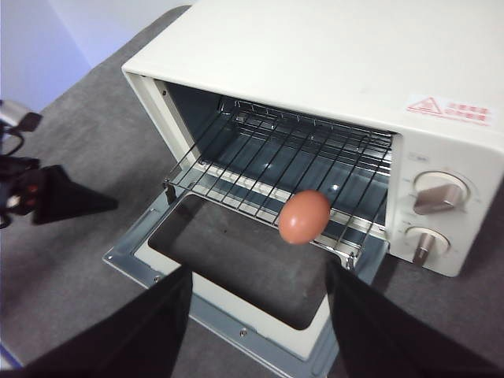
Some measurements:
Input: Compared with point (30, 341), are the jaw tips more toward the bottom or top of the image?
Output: top
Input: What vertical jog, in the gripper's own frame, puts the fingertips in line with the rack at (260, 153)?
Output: down 6.6 cm
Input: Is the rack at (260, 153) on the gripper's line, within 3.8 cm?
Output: no
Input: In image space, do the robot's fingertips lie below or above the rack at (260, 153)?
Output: below
